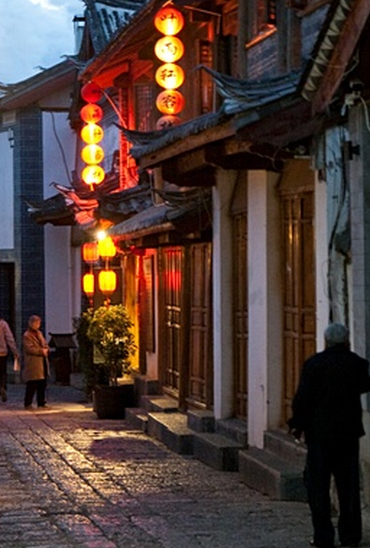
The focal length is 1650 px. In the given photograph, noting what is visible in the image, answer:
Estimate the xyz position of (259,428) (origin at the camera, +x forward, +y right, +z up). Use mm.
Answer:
(18326, 824, -1710)

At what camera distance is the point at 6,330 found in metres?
29.3

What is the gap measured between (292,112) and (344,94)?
157 cm

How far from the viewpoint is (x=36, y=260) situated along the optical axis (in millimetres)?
38692

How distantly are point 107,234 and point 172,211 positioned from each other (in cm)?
617

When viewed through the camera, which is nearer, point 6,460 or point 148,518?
point 148,518

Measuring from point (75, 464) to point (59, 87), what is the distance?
66.3 ft

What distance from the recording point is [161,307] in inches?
1047

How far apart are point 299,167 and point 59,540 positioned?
17.1 ft

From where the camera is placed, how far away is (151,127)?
28.7 metres

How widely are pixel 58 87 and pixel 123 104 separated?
6.40 metres

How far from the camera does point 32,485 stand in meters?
17.4

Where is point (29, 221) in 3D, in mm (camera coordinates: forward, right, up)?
(38419, -3603, 1209)

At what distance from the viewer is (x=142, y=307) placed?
28523mm

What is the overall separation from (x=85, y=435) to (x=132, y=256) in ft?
24.3

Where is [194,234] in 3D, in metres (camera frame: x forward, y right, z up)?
(22.11, 0.13, 0.52)

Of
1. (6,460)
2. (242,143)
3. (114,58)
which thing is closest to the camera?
(242,143)

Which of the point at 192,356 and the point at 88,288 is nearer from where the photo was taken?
the point at 192,356

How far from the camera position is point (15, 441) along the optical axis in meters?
22.3

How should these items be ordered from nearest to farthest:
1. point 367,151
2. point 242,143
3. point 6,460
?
1. point 367,151
2. point 242,143
3. point 6,460

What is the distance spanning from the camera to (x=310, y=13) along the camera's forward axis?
1703cm

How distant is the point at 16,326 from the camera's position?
3891 centimetres

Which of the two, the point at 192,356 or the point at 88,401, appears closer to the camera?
the point at 192,356
